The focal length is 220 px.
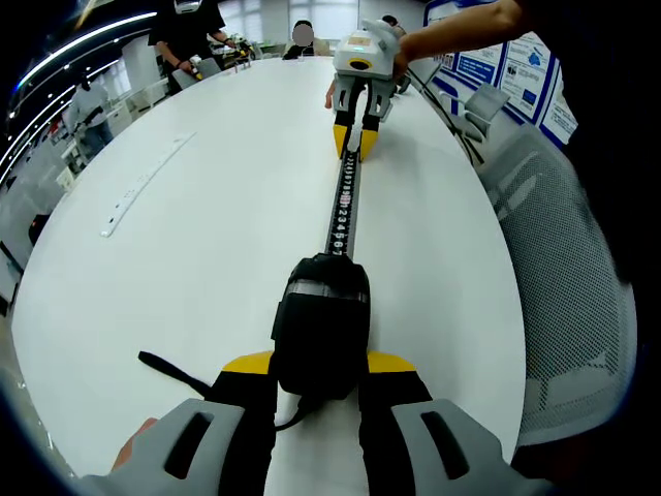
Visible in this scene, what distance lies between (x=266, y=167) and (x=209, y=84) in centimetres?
99.1

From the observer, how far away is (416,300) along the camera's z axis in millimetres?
192

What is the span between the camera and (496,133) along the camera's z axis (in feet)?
3.945

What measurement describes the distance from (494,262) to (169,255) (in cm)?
39.5

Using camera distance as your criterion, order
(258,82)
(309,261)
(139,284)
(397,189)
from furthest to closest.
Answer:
(258,82) → (397,189) → (139,284) → (309,261)

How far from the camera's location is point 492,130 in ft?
4.046

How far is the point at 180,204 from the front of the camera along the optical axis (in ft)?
0.829

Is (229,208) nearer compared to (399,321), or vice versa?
(399,321)

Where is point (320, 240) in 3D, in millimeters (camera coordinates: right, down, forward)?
(-5, -12, 224)

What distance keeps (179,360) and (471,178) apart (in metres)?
0.481

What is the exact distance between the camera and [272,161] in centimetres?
30.0

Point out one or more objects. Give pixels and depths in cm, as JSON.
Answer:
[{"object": "tape measure", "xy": [322, 304], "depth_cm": 9.2}, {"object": "table", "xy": [206, 238], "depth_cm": 22.2}]

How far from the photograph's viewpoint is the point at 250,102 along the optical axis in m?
0.476

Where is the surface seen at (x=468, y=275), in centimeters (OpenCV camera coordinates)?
(16.0, 2.6, 20.7)

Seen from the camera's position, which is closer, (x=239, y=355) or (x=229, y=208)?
(x=239, y=355)

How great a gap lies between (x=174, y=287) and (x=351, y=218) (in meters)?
0.207

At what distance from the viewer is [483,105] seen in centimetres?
121.9

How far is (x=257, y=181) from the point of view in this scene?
0.274m
